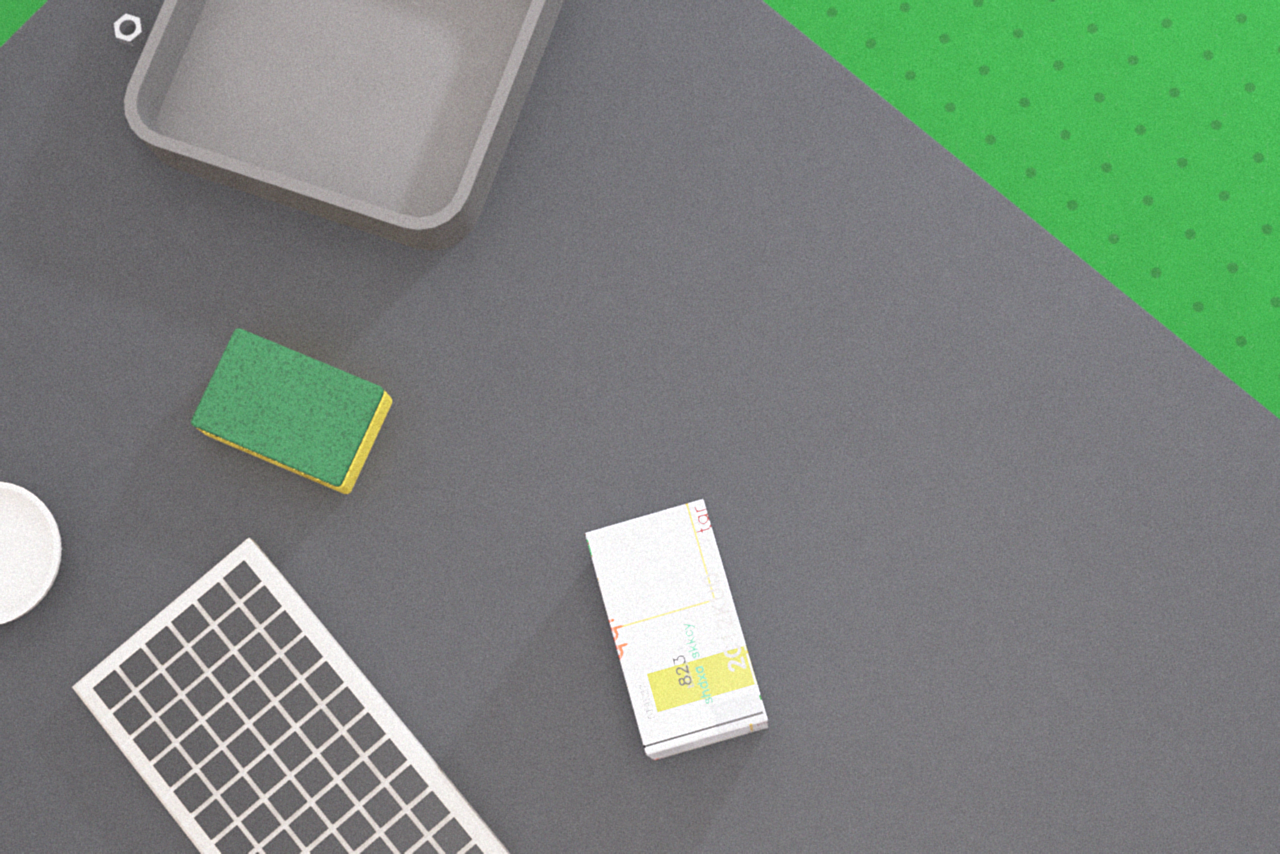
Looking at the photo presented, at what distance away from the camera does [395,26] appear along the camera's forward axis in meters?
1.16

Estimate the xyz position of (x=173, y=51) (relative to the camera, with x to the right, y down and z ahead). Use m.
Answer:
(-0.284, -0.228, 1.152)

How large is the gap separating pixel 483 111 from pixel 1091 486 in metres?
0.42

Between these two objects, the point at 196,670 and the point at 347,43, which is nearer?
the point at 196,670

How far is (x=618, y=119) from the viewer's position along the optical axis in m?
1.14

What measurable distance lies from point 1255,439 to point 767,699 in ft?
1.03

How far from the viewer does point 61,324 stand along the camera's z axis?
1138 millimetres

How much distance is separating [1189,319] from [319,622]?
122.7 centimetres

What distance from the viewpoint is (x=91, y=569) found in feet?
3.62

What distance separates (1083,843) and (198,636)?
507mm

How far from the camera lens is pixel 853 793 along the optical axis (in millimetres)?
1047

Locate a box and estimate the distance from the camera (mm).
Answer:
(676,630), 1004 mm

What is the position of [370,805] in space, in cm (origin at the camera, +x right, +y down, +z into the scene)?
(-14.9, 20.9, 104.7)

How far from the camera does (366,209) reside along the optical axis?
1097 millimetres

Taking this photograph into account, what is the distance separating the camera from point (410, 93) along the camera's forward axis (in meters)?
1.15

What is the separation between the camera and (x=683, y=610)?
1006mm

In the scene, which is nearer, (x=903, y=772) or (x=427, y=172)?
(x=903, y=772)
